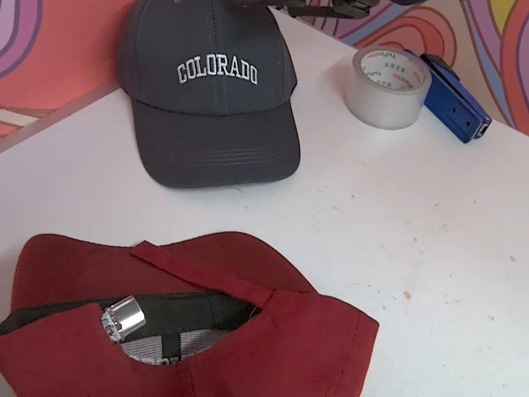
Reading this photo left to right like a line of text, which comes first, the tape roll or the dark cap near [207, 78]?
(A) the dark cap
(B) the tape roll
Answer: (A)
In the camera's view, which way would the dark cap near [207, 78] need to slide to line up with the tape roll: right or left?
(A) right
(B) left
Answer: (A)
